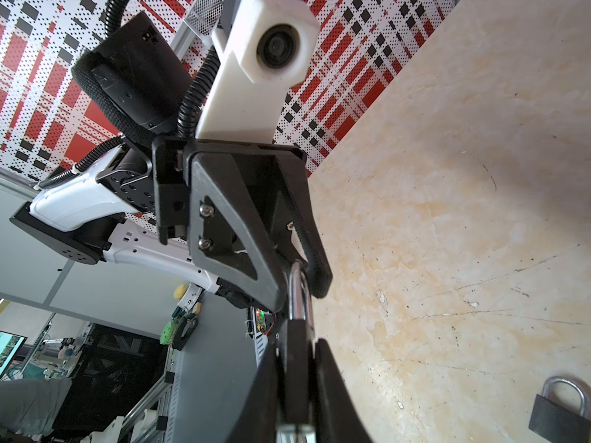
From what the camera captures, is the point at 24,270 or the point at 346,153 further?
the point at 24,270

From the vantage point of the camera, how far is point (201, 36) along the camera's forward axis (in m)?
0.509

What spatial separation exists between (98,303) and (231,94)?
1033 millimetres

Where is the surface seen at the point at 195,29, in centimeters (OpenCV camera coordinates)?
(-20.6, -37.1, 50.2)

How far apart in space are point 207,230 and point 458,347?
30.5 centimetres

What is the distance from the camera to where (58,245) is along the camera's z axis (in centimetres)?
35.5

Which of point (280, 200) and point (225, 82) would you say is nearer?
point (225, 82)

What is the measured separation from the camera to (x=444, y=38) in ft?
1.796

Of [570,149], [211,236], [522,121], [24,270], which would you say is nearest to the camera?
[211,236]

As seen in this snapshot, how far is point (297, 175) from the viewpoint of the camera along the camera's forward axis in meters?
0.152

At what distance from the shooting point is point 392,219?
434mm

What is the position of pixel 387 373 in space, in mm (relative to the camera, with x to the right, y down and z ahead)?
(120, 186, 329)

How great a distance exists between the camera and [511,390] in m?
0.243

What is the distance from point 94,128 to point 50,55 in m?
0.143

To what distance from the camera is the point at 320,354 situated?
85mm

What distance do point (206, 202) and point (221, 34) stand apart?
81 mm

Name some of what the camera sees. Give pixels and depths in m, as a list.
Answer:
- padlock (296, 299): 0.099 m

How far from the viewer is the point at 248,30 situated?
0.339 feet
